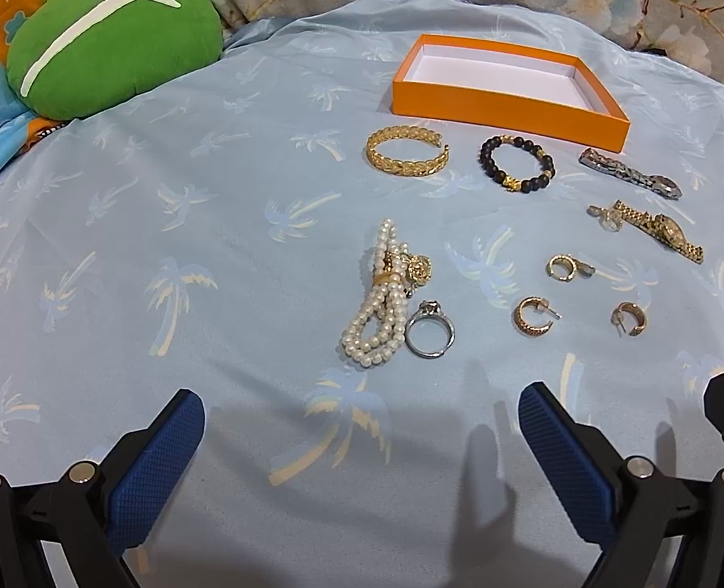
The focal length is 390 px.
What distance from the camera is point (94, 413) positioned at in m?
0.131

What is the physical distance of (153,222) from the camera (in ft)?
0.705

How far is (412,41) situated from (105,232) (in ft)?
1.461

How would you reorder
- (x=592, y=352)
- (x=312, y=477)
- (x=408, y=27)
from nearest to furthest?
(x=312, y=477) → (x=592, y=352) → (x=408, y=27)

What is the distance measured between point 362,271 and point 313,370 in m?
0.056

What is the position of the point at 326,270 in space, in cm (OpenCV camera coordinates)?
(-1.7, -1.1, 18.2)

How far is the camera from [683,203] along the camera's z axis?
0.217 meters

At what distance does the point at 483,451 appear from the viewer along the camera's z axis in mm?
122

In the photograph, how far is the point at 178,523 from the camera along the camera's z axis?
10.6 cm

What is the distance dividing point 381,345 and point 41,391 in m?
0.168

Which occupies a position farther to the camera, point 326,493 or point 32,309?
point 32,309

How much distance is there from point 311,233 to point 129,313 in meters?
0.104

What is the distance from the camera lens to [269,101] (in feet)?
1.095

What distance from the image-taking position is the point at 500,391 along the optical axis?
137 mm

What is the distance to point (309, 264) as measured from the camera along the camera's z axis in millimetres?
184

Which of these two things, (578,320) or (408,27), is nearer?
(578,320)

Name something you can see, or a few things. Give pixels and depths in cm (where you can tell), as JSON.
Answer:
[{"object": "silver ring", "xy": [430, 331]}, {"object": "blue palm-print sheet", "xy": [108, 258], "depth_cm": 19.5}]

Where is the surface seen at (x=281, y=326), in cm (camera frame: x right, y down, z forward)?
(-3.4, 1.4, 16.1)
